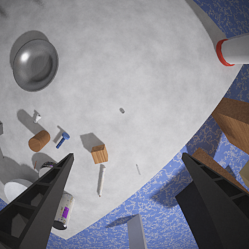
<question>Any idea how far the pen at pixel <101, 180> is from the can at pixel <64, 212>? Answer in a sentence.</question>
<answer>In the real scene, the pen at pixel <101, 180> and the can at pixel <64, 212> are separated by 16.1 cm, point to point.</answer>
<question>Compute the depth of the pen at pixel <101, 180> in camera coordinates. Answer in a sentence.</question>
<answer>The distance from the camera to the pen at pixel <101, 180> is 42.9 cm.</answer>
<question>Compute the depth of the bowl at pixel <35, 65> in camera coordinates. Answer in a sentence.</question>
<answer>Seen from the camera, the bowl at pixel <35, 65> lies at a depth of 32.2 cm.</answer>
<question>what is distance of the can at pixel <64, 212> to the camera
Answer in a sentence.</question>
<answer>The can at pixel <64, 212> is at a depth of 36.3 cm.</answer>
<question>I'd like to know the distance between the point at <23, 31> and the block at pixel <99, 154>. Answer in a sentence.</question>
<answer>The direct distance between the point at <23, 31> and the block at pixel <99, 154> works out to 42.9 cm.</answer>
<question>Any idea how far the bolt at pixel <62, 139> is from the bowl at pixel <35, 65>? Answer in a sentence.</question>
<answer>The 3D distance between the bolt at pixel <62, 139> and the bowl at pixel <35, 65> comes to 22.6 cm.</answer>
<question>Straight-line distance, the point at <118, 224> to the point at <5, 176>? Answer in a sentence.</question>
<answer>The distance of the point at <118, 224> from the point at <5, 176> is about 191.6 cm.</answer>
